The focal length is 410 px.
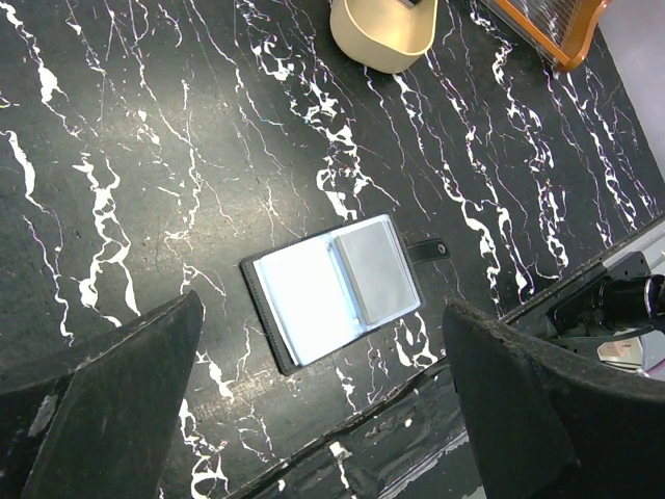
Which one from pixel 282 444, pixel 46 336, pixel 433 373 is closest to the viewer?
pixel 46 336

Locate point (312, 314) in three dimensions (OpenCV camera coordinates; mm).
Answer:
(-11, 52, 343)

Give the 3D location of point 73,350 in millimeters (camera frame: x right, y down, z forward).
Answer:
(-58, 23, 93)

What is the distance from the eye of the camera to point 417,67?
0.45 m

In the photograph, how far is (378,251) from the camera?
15.06 inches

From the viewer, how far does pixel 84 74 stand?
317 millimetres

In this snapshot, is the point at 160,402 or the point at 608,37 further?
the point at 608,37

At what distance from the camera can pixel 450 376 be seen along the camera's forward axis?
1.342 ft

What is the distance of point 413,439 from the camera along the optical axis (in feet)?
1.25

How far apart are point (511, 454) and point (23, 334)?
310 mm

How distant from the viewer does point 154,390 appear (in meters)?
0.11

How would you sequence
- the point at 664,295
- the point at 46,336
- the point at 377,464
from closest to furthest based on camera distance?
the point at 46,336
the point at 377,464
the point at 664,295

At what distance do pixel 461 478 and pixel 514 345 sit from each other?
36.6 cm

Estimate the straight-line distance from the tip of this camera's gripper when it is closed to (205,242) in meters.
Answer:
0.21

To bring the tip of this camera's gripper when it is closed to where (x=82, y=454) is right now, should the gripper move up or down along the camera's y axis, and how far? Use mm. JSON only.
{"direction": "down", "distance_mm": 20}

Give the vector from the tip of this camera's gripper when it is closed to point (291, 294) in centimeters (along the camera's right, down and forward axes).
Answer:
(-2.6, 1.6, 19.1)

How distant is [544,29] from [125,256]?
1.956 feet

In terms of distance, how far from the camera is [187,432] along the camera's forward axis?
0.31 metres

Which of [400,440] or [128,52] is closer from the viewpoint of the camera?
[128,52]

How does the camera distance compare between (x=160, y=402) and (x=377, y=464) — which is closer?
(x=160, y=402)

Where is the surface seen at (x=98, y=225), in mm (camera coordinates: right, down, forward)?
(-171, -21, 304)

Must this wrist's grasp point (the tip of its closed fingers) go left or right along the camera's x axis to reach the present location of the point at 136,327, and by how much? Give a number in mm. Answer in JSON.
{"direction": "left", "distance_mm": 48}

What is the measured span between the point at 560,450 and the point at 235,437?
0.29 metres

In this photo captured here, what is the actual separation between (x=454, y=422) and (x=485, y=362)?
336 mm

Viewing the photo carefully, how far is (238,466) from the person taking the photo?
31.7cm

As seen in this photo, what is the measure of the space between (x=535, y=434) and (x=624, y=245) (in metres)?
0.59

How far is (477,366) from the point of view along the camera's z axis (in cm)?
11.3
